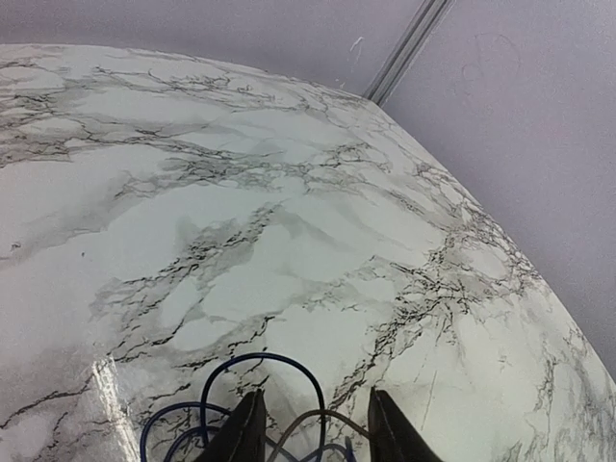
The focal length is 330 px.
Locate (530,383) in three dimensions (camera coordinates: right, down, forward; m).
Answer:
(0.172, 0.116, 0.200)

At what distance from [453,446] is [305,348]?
0.096 m

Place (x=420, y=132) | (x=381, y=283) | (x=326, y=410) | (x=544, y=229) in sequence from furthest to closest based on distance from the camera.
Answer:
1. (x=420, y=132)
2. (x=544, y=229)
3. (x=381, y=283)
4. (x=326, y=410)

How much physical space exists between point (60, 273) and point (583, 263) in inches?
22.62

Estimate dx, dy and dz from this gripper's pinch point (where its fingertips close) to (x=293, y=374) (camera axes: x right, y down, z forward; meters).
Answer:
(-0.010, 0.005, 0.037)

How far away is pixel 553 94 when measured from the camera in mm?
372

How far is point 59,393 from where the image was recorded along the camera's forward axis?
0.078 meters

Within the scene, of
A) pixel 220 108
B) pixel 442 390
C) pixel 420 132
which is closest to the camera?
pixel 442 390

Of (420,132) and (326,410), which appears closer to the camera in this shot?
(326,410)

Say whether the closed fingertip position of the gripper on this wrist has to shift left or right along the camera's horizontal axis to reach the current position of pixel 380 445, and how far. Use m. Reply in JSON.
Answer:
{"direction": "right", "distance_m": 0.017}

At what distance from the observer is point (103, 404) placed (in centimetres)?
8.4

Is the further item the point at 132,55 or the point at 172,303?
the point at 132,55

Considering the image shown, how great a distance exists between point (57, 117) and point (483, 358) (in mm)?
337

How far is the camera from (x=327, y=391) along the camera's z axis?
0.429 ft

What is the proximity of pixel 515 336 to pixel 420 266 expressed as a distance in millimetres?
113

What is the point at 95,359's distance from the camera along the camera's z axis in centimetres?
9.4

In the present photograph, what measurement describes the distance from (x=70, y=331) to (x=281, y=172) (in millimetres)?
178

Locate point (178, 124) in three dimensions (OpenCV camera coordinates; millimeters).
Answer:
(-102, -84, 220)

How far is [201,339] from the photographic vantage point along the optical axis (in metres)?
0.122

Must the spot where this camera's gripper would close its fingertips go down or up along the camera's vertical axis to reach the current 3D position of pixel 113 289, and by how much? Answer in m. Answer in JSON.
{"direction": "up", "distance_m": 0.032}

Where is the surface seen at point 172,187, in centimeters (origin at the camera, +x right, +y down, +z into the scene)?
(-8.1, -2.9, 17.3)

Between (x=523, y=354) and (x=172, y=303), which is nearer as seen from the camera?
(x=172, y=303)

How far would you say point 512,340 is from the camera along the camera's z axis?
230 millimetres

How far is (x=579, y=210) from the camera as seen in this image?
14.56 inches

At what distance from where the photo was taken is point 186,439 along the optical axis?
0.298 feet

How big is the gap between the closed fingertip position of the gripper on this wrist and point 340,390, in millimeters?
45

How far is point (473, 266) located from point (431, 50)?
17.56 inches
